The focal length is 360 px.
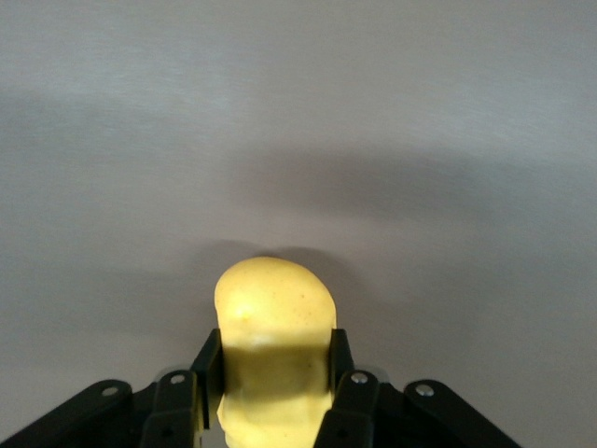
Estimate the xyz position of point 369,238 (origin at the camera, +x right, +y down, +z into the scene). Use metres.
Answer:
(0.034, 0.005, 0.179)

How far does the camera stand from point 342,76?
6.33 inches

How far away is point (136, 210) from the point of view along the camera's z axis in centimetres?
17.3

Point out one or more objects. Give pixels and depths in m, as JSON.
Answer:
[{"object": "potato", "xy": [273, 317], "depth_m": 0.133}]

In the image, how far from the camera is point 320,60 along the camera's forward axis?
0.159 m

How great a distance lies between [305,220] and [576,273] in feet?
0.475

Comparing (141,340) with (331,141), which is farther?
(141,340)

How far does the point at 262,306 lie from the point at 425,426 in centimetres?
6.5

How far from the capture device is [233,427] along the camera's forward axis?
0.137m

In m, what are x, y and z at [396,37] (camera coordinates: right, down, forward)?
(0.042, -0.083, 0.158)

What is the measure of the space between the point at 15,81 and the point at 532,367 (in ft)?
0.967

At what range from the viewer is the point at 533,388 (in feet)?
0.664

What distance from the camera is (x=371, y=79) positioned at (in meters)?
0.161

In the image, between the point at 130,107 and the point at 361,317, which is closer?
the point at 130,107

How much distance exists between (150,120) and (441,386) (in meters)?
0.157

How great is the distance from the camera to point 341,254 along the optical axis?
18.1cm

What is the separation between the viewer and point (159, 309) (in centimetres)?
18.6

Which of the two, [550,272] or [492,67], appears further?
[550,272]
